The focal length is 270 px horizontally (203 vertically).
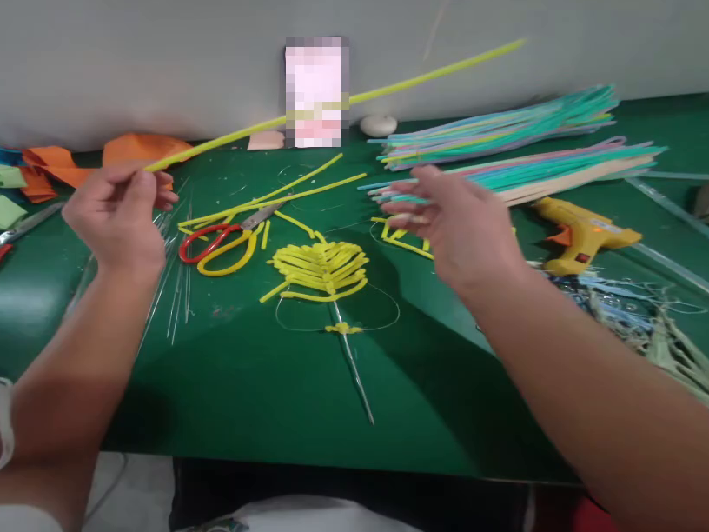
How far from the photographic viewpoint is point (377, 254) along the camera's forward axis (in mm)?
361

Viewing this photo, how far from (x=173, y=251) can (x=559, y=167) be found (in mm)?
511

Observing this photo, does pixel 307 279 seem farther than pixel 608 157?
No

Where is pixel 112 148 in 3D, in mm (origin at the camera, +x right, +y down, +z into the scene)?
(-400, -265, 371)

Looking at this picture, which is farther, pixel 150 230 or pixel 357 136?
pixel 357 136

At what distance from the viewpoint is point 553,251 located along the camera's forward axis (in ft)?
1.292

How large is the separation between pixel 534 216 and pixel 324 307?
30.9 cm

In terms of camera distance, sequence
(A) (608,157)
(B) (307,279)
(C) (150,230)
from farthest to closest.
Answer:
(A) (608,157)
(B) (307,279)
(C) (150,230)

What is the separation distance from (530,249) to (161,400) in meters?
0.484

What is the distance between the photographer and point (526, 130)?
0.454 meters

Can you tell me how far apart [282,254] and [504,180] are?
11.68 inches

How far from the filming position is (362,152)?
0.455 meters

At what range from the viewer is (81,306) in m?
0.173

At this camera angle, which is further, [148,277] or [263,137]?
[263,137]

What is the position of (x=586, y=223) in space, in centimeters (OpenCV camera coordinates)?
(24.7, -6.3, 39.2)

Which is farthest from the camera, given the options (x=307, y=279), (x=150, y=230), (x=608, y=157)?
(x=608, y=157)

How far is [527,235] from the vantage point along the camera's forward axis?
40.5cm

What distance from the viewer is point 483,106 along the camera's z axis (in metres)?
0.505

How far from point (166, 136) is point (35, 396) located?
1.739 ft

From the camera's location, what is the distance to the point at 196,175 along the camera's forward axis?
410 millimetres

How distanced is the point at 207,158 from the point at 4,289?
1.384 feet

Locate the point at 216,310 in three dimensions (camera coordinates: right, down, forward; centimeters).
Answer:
(-16.6, 7.3, 29.8)

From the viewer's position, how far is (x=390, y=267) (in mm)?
351
